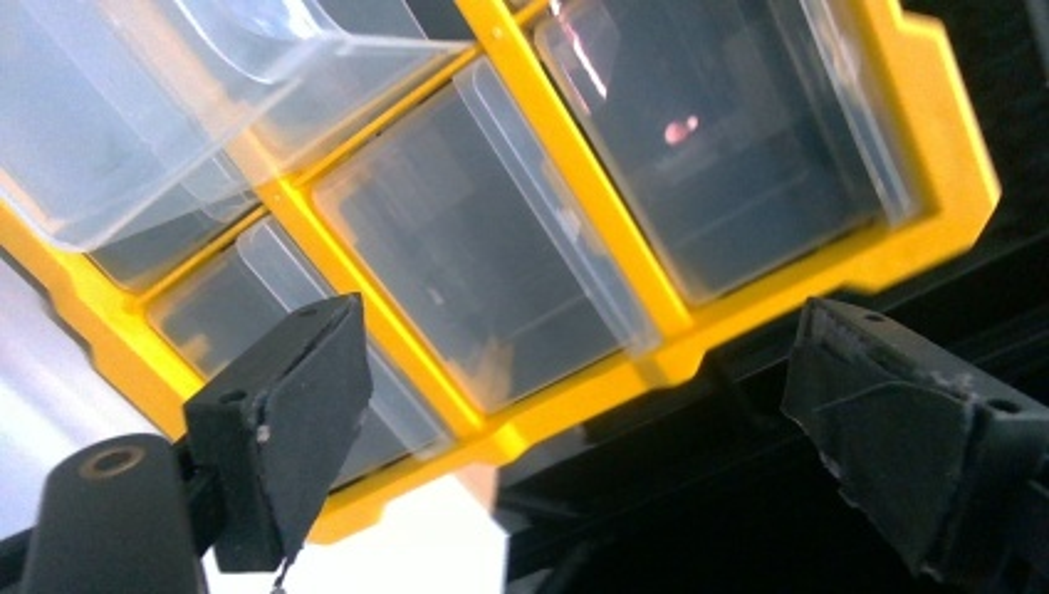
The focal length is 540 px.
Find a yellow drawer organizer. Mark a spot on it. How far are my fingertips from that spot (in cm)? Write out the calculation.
Where the fingertips would meet: pixel (566, 327), depth: about 11.2 cm
Yellow drawer organizer: pixel (879, 253), depth: about 18.0 cm
Ahead = object depth - fingertip depth = 18.0 - 11.2 = 6.8 cm
Right of the fingertips: about 11.1 cm
Down from the fingertips: about -2.1 cm
Total distance = sqrt(ahead^2 + right^2 + down^2) = sqrt(6.8^2 + 11.1^2 + (-2.1)^2) = 13.2 cm
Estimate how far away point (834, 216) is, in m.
0.185
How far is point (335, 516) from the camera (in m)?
0.242
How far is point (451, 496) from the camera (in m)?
0.394
